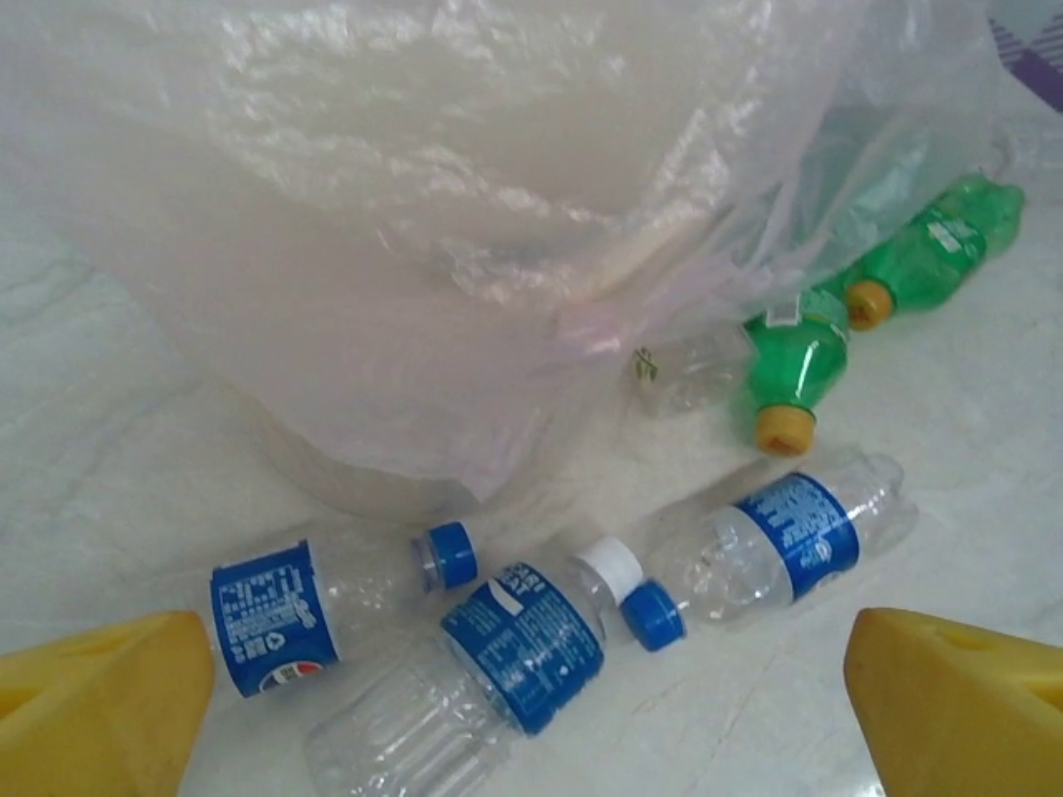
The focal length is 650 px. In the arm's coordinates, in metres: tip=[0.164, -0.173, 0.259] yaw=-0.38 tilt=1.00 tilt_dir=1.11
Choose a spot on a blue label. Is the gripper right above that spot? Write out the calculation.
Blue label: at (519, 626)
Going straight down, the gripper lands at: (467, 738)
Error right in the picture ≈ 0.019 m
Error up in the picture ≈ 0.040 m
Picture right, in the arm's axes = (cos(yaw), sin(yaw)) = (cos(-0.38), sin(-0.38)) = (0.929, -0.371)
Picture up, in the arm's axes = (-sin(yaw), cos(yaw)) = (0.371, 0.929)
Move = error right * picture right + error up * picture up = 0.019 * (0.929, -0.371) + 0.040 * (0.371, 0.929) = (0.032, 0.030) m
Target = tip + move = (0.164, -0.173) + (0.032, 0.030) = (0.196, -0.143) m
Length of the move = sqrt(0.032^2 + 0.030^2) = 0.044 m
Lined up (within 0.02 m)? 0.044 >= 0.02, so no
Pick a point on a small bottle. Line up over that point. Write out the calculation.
Small bottle: at (728, 563)
Going straight down, the gripper lands at: (467, 738)
Error right in the picture ≈ 0.119 m
Error up in the picture ≈ 0.072 m
Picture right, in the arm's axes = (cos(yaw), sin(yaw)) = (cos(-0.38), sin(-0.38)) = (0.929, -0.371)
Picture up, in the arm's axes = (-sin(yaw), cos(yaw)) = (0.371, 0.929)
Move = error right * picture right + error up * picture up = 0.119 * (0.929, -0.371) + 0.072 * (0.371, 0.929) = (0.137, 0.023) m
Target = tip + move = (0.164, -0.173) + (0.137, 0.023) = (0.301, -0.150) m
Length of the move = sqrt(0.137^2 + 0.023^2) = 0.139 m
Lined up already (within 0.02 m)? 0.139 >= 0.02, so no
